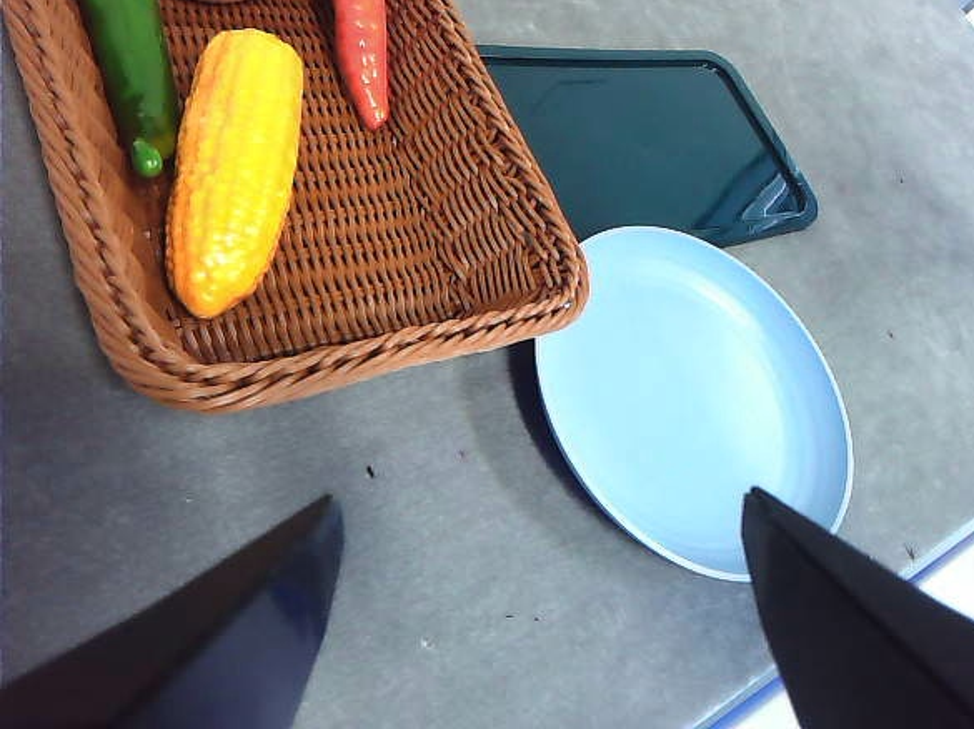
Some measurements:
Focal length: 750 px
### Relative to my fingertips, how far to the side is the cucumber seen at (125,39) in centimeters?
left by 18.0 centimetres

### What two moves in the plane perpendicular to the gripper's axis would put the TCP in line with the corn seen at (233,170) in centimeters?
left by 12.2 centimetres and up by 2.6 centimetres

### Is the gripper going to be short of the carrot seen at (355,14) even after moving 65 centimetres in the direction it points?
no

### Quick one: is the carrot seen at (355,14) leftward of the tool tip?
yes

### How far is the basket seen at (483,213) from the end of the gripper fingers in centimeters?
26.5 centimetres

### The corn seen at (233,170): still ahead of the fingertips after they advance 8 centimetres in the direction they face?
yes

